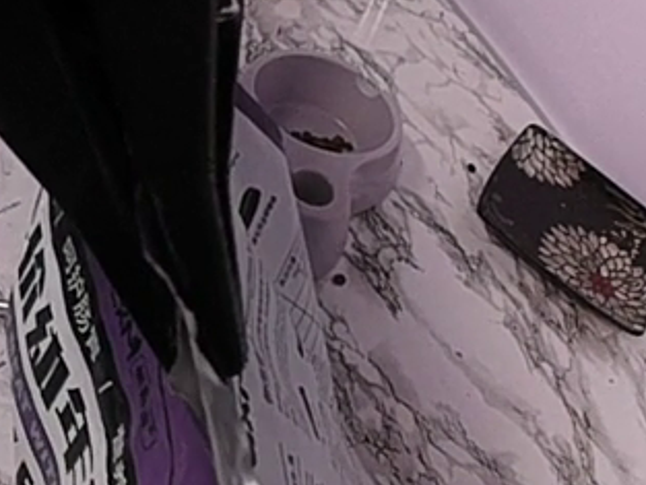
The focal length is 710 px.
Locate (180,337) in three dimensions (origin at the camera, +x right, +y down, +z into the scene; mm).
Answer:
(-21, 14, 105)

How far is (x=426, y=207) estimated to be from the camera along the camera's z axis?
2.027 feet

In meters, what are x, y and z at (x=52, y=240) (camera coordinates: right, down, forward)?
(-0.075, -0.001, 0.189)

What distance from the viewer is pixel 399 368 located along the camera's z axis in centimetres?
49.8

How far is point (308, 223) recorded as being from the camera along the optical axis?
48.9 cm

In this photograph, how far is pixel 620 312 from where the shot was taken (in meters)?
0.60

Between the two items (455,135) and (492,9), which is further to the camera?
(492,9)

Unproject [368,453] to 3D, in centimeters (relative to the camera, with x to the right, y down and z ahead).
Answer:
(3.1, 13.5, 44.6)

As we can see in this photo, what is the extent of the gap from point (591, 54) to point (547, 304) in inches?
13.02

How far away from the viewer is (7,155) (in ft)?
1.62

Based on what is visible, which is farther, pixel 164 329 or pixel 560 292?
pixel 560 292

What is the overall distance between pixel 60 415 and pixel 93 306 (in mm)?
35

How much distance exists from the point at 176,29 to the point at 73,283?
106mm

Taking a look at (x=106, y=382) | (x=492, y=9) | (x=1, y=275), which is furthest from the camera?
(x=492, y=9)

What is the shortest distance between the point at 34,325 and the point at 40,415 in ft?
0.09

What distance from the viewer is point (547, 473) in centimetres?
48.6

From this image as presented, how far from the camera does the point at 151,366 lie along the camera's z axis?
5.39 inches

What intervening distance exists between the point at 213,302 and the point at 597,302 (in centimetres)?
56.4

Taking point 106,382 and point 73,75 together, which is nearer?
point 73,75

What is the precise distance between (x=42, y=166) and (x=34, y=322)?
4.52 inches

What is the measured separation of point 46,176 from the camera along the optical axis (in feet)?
0.31

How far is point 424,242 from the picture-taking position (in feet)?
1.93

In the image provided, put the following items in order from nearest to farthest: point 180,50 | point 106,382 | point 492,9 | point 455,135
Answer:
point 180,50, point 106,382, point 455,135, point 492,9
